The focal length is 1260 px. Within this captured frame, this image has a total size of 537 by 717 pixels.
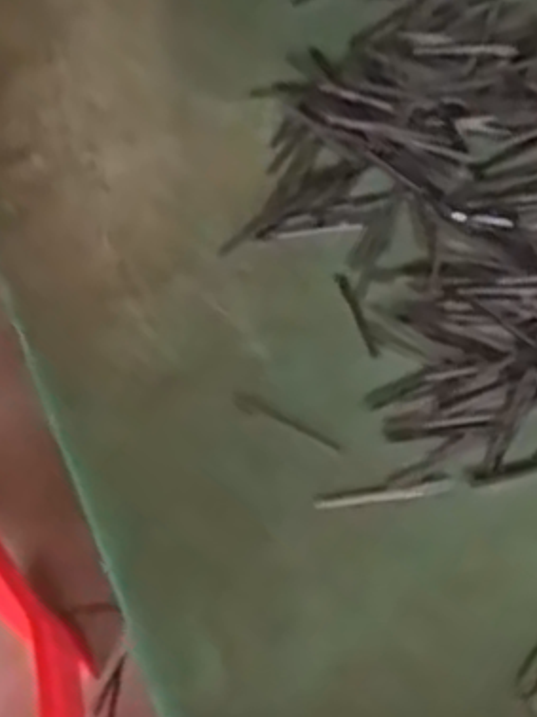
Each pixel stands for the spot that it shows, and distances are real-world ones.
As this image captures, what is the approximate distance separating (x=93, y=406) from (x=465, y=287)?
0.211m

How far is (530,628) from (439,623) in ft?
0.132

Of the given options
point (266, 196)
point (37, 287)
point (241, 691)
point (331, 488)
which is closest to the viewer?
point (241, 691)

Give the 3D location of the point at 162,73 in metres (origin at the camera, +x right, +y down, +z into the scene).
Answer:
(-0.068, -0.183, 0.825)

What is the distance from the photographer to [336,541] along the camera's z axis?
1.920 feet

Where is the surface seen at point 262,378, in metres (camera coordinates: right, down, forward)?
(-0.003, 0.011, 0.665)

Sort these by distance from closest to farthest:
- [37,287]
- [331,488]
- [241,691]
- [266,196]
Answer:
[241,691] < [331,488] < [37,287] < [266,196]

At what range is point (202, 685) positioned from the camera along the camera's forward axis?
54.0 cm

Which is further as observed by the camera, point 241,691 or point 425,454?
point 425,454

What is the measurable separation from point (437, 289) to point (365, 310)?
41 mm

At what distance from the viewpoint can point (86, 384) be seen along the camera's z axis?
0.654 metres

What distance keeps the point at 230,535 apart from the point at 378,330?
153 mm

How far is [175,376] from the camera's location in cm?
66.3

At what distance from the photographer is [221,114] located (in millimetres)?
800

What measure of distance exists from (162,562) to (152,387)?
0.352ft

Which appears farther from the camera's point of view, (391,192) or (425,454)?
(391,192)

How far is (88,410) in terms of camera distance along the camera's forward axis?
0.646m

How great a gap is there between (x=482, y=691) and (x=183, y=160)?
385 millimetres

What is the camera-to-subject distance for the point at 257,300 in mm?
701

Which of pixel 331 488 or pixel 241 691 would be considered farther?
pixel 331 488

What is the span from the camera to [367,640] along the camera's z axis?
0.549 metres

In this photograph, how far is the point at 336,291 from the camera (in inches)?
27.57

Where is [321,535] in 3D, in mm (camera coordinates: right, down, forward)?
(25, 84, 588)
